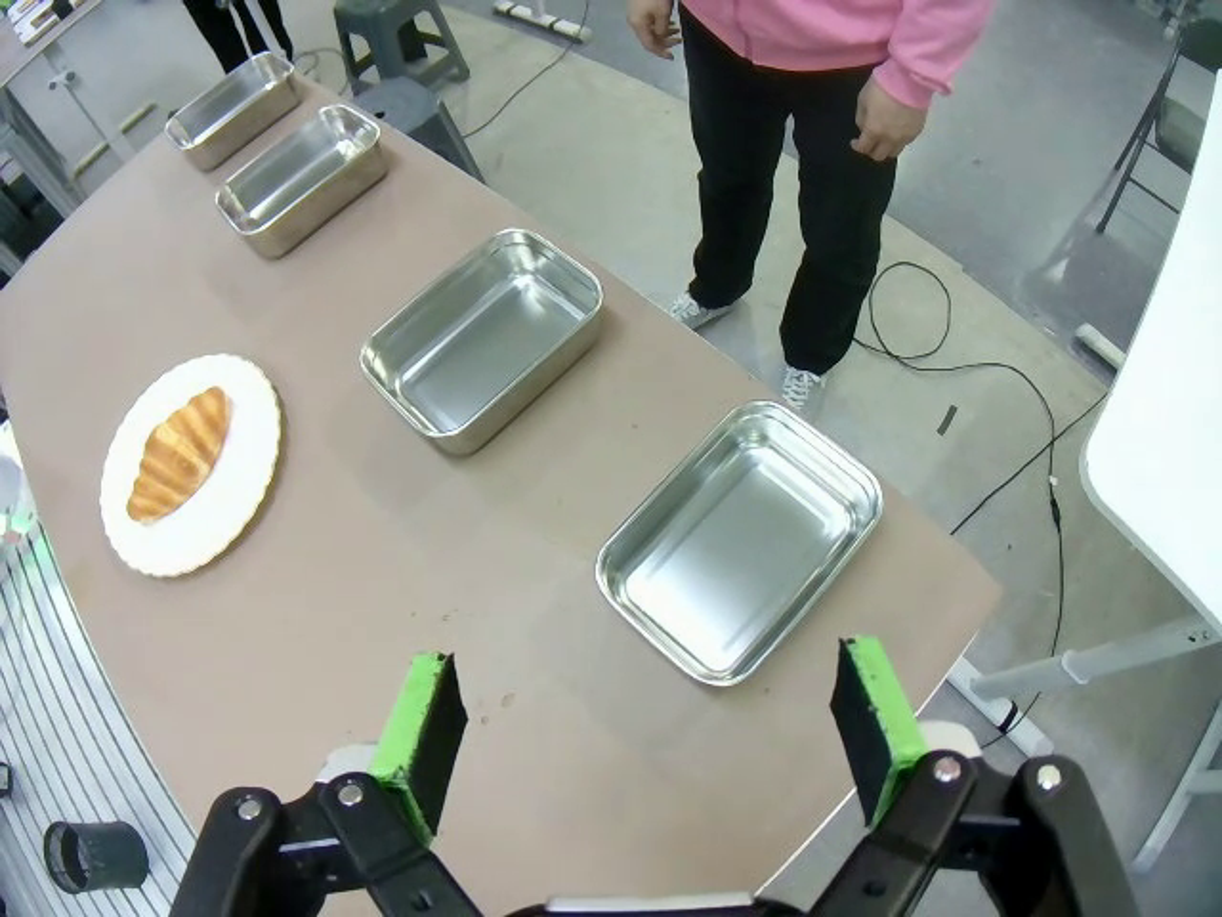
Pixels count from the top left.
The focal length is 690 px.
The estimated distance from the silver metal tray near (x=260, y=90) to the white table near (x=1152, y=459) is 117.6 cm.
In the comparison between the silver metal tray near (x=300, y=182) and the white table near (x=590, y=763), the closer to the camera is the white table.
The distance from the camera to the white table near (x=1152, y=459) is 49.5 cm.
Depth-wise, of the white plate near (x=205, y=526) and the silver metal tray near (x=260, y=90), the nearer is the white plate.
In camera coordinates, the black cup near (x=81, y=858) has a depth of 45.9 cm.
